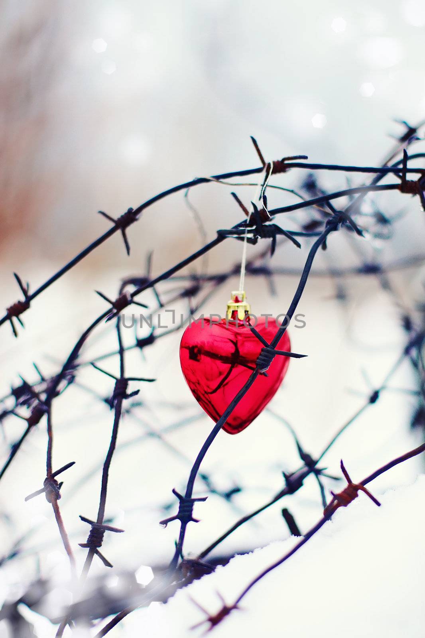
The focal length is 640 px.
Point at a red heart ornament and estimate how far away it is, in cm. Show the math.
Location: (231, 367)
Edge pixels: (210, 319), (252, 420)
Span in pixels = √((252 - 210)² + (420 - 319)²) = 109 px
Actual span ≈ 5.8 cm
Distance from the camera = focal length × actual span / span in pixels = 640 × 5.8 / 109 = 34.1 cm
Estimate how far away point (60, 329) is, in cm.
47.4
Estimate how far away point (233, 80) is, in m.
0.45
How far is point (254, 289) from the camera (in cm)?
46.0
